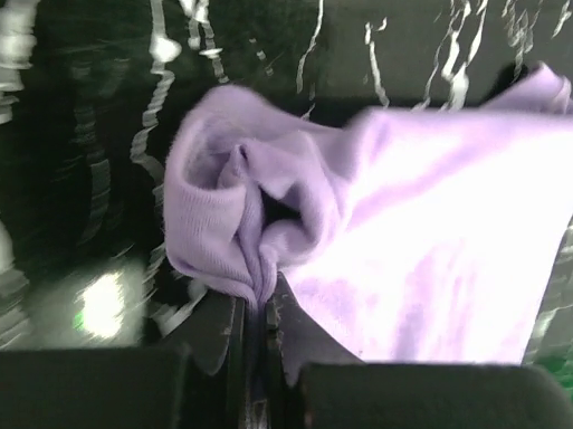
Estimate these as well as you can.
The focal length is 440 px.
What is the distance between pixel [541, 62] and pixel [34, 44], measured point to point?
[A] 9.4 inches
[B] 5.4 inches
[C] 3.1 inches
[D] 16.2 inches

A

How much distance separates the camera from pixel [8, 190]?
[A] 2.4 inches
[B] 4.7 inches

B

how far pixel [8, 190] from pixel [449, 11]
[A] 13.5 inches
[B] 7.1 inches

B

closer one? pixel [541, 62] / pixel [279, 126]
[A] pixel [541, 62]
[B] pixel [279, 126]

B

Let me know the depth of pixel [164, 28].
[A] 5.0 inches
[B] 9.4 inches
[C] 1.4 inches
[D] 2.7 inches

A

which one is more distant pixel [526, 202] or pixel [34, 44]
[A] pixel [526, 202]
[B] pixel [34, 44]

A

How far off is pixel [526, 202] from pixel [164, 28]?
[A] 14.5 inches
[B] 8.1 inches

B

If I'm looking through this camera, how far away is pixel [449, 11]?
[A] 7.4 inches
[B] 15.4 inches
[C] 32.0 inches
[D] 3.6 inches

A

